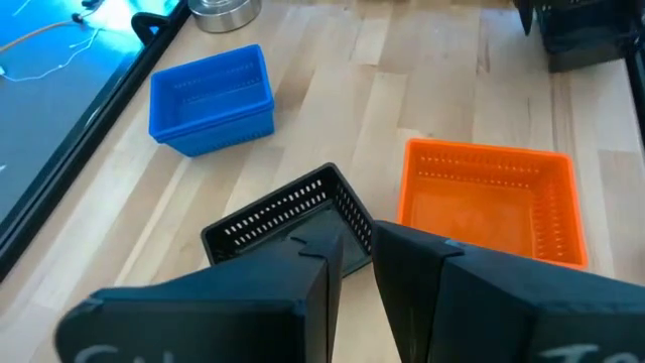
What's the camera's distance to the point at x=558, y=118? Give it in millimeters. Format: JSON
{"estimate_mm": 442}
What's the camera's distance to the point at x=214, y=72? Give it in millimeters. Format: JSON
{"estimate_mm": 512}
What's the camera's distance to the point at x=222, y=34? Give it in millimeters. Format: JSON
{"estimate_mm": 627}
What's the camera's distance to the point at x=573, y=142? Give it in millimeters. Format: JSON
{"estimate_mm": 419}
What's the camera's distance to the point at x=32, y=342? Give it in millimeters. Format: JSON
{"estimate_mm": 344}
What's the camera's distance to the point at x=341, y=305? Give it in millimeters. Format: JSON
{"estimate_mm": 336}
